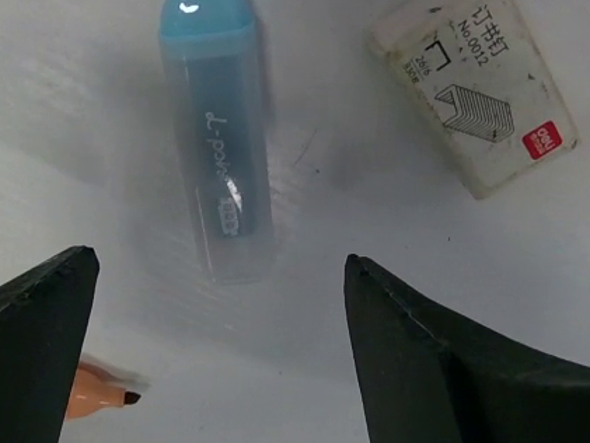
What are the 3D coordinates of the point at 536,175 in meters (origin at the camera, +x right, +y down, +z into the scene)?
(0.072, -0.014, 0.173)

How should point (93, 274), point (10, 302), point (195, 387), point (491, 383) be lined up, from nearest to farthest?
1. point (491, 383)
2. point (10, 302)
3. point (93, 274)
4. point (195, 387)

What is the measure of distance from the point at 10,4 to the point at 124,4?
28mm

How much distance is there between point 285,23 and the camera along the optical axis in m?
0.139

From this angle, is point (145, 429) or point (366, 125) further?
point (145, 429)

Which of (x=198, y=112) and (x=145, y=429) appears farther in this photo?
(x=145, y=429)

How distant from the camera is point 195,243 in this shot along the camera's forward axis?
17.5cm

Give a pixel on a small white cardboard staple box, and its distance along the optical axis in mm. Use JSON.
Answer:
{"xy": [474, 75], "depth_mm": 136}

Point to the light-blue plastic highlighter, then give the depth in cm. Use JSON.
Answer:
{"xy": [217, 128], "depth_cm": 13.9}

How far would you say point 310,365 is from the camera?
212mm

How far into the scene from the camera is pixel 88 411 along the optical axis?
0.201 m

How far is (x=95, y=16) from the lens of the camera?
5.21 inches

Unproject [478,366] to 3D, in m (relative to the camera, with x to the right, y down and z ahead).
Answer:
(0.024, 0.019, 0.076)

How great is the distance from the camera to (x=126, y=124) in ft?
0.491

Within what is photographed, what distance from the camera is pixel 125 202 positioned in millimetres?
164

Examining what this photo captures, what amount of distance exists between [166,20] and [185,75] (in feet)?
0.045

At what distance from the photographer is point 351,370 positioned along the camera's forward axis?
0.216 m

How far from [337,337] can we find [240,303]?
0.128ft

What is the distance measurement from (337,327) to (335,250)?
1.37 inches
